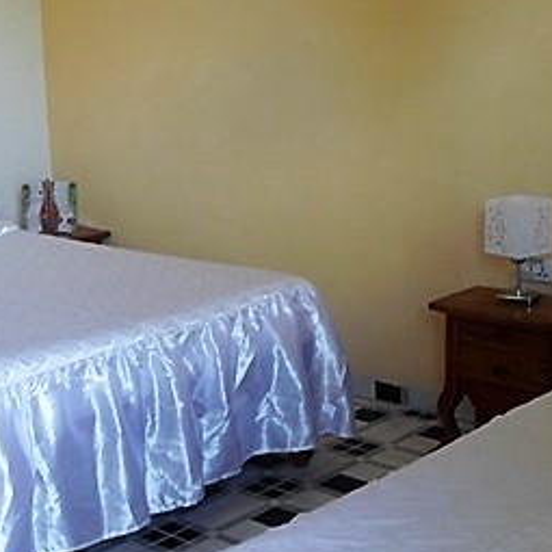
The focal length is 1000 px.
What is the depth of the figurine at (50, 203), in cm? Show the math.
Edge pixels: (50, 179), (50, 234)
Physical size ≈ 26.5 cm
Size in pixels = 234 - 179 = 55 px
Depth = focal length · physical size / size in pixels = 1000 · 26.5 / 55 = 481.8 cm
